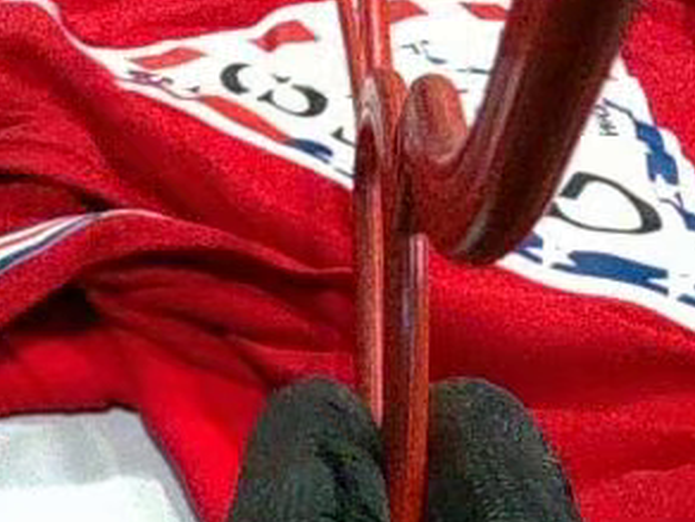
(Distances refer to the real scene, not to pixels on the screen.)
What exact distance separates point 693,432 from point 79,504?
0.422 feet

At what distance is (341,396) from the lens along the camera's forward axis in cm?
8.5

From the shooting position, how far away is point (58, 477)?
19.7cm

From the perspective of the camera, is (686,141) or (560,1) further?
(686,141)

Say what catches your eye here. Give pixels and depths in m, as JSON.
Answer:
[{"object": "hook", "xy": [555, 8], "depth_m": 0.050}]

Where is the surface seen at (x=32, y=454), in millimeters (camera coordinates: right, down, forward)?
(-67, 41, 201)

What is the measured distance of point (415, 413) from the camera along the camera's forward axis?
8.4 cm

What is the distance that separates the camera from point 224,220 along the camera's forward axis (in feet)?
0.756

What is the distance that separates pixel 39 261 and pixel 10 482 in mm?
46

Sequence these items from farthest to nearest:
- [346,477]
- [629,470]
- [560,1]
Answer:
[629,470] > [346,477] > [560,1]

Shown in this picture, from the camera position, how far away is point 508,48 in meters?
0.052

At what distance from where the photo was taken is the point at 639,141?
12.54 inches

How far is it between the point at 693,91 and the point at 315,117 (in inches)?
7.21

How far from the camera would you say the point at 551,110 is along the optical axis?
0.052m

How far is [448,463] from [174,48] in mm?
279

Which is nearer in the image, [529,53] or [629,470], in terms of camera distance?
[529,53]

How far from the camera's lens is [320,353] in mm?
215

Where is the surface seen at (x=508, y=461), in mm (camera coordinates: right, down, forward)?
(12, 15, 74)
